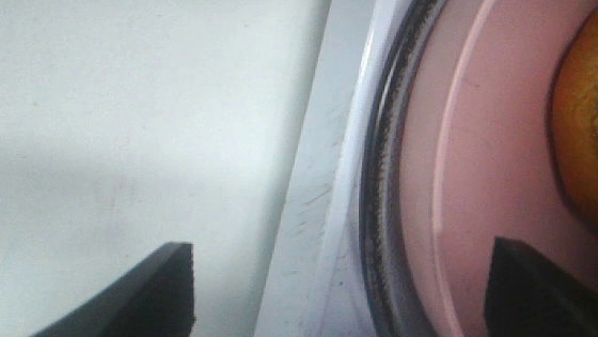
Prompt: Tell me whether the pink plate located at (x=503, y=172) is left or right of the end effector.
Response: right

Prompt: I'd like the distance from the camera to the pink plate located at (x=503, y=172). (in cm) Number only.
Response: 20.8

